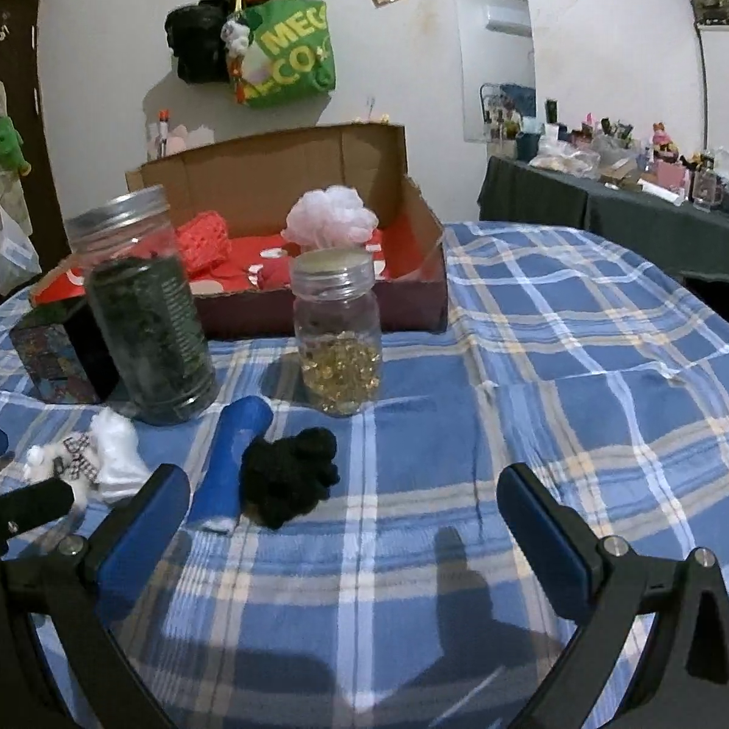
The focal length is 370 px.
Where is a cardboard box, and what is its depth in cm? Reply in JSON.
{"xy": [426, 278], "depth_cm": 22.1}
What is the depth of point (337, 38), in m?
0.91
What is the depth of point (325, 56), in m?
0.88
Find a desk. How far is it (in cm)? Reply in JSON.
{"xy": [584, 423], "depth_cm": 15.8}
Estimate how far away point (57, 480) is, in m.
0.12
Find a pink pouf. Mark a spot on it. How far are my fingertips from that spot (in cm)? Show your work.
Where the fingertips would meet: pixel (344, 463), depth ≈ 12.9 cm
Pink pouf: pixel (332, 220), depth ≈ 34.2 cm
Forward = object depth - fingertip depth = 34.2 - 12.9 = 21.3 cm
Right of the fingertips ≈ -1.0 cm
Down from the fingertips ≈ -17.1 cm
Straight-line distance = sqrt(forward^2 + right^2 + down^2) = sqrt(21.3^2 + (-1.0)^2 + (-17.1)^2) = 27.3 cm
